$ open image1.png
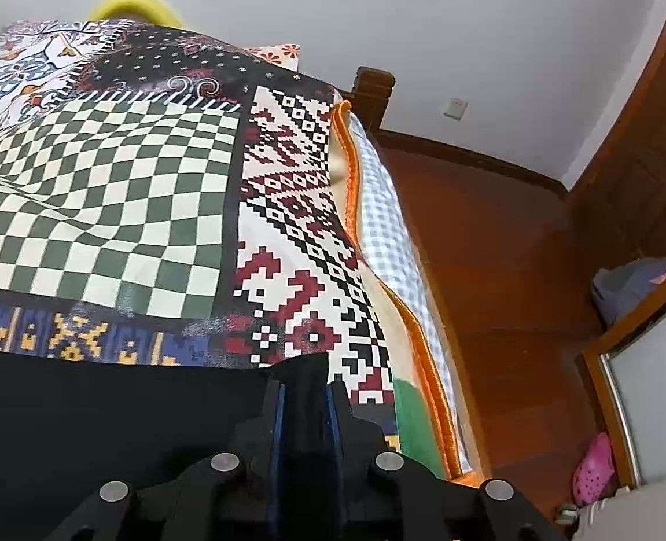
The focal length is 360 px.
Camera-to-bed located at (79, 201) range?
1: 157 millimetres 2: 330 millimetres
1
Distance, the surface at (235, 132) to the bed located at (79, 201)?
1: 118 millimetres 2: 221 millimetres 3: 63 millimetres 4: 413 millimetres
1
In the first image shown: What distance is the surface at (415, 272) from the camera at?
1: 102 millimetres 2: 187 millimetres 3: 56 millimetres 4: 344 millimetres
4
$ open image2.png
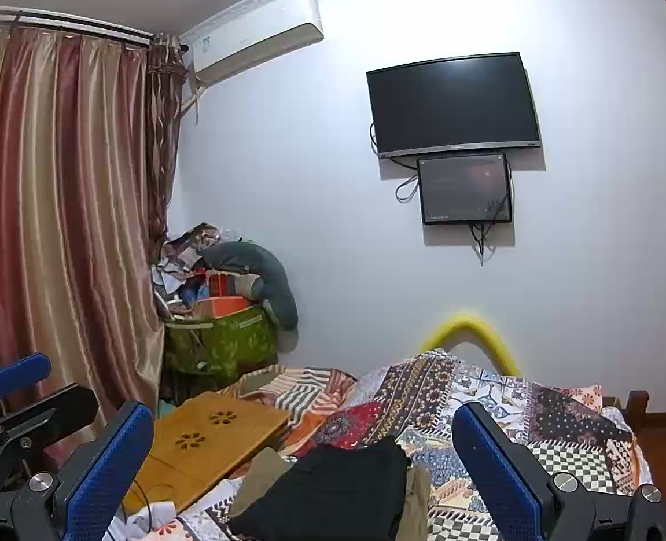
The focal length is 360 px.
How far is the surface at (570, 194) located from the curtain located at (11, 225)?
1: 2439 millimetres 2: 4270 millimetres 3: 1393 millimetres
1
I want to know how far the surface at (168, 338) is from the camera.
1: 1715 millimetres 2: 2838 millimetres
1
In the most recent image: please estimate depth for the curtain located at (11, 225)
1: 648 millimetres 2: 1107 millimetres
2
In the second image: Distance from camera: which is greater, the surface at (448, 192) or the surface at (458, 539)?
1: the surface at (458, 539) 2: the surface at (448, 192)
2
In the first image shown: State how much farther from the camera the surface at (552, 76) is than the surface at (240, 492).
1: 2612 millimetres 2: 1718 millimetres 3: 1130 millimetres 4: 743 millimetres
3
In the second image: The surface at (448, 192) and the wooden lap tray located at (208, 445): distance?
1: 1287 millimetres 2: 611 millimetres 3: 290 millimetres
1
